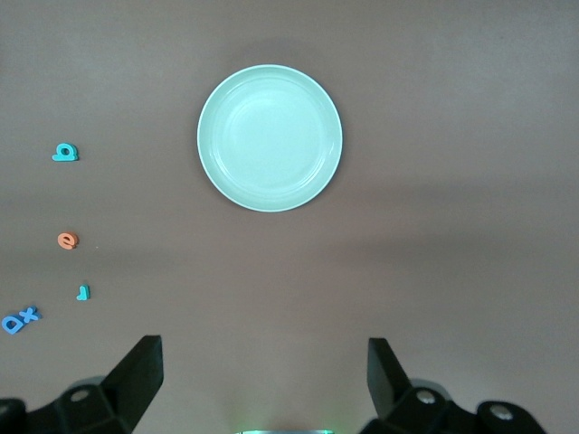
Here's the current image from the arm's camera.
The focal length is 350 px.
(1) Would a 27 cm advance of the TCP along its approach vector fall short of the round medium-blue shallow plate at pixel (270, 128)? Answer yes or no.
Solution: Yes.
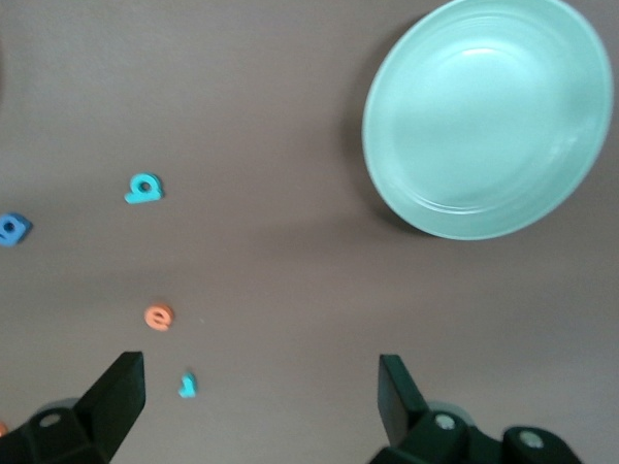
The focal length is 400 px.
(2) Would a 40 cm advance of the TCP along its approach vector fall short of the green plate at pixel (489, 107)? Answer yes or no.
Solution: No.
